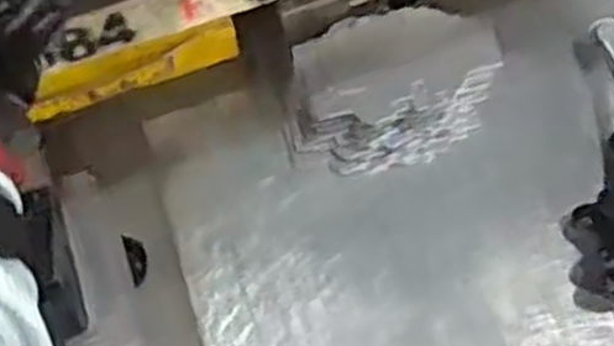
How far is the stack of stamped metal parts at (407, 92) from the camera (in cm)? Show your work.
Opposite edges: (291, 90), (492, 90)
True span: about 13.5 cm
Span in pixels = 492 - 291 = 201 px
Focal length: about 940 px
Depth = focal length * true span / span in pixels = 940 * 13.5 / 201 = 63.1 cm
